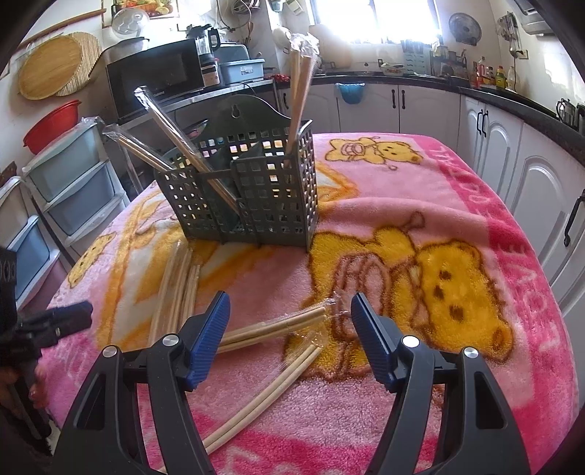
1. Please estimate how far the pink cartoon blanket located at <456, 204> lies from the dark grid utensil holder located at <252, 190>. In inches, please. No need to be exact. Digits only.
11
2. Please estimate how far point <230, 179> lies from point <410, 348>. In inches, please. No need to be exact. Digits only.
8
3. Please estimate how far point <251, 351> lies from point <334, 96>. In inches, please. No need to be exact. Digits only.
59
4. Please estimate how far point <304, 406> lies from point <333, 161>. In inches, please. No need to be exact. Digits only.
16
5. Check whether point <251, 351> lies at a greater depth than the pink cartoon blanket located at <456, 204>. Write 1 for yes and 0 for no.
0
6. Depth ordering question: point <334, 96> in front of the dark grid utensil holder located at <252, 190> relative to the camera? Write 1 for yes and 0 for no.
0
